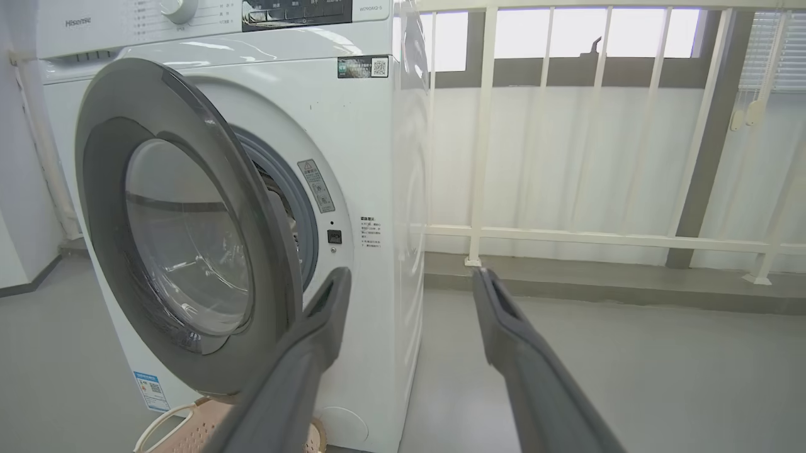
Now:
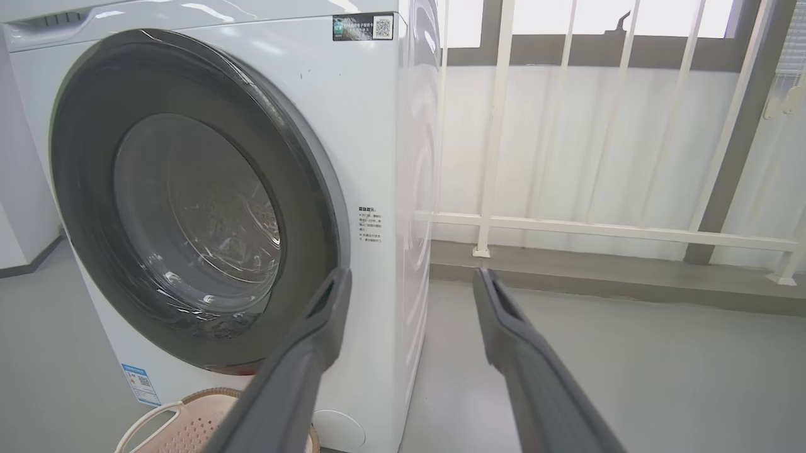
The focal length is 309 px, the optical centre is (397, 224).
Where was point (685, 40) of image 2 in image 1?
[652, 60]
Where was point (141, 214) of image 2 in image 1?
[159, 229]
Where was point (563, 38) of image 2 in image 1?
[541, 60]
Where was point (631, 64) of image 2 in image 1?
[604, 83]
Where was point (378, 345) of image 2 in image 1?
[379, 342]
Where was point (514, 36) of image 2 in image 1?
[496, 60]
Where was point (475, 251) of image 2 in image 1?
[466, 261]
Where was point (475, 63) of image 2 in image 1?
[461, 86]
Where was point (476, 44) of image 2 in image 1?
[461, 68]
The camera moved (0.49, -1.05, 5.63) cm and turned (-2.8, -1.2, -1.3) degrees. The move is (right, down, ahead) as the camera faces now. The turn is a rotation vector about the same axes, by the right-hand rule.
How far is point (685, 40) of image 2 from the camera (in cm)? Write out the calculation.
Match in image 1: (652, 60)
Lens distortion: too large to triangulate
Depth by eye ≈ 96.4 cm
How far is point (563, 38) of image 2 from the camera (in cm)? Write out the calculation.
Match in image 1: (541, 60)
Lens distortion: small
Corrected for the turn = (541, 60) rotated by (2.8, 1.2, 1.3) degrees = (557, 42)
Disparity in x = 557 − 563 = -6 px, too small to triangulate
Depth by eye ≈ 103.7 cm
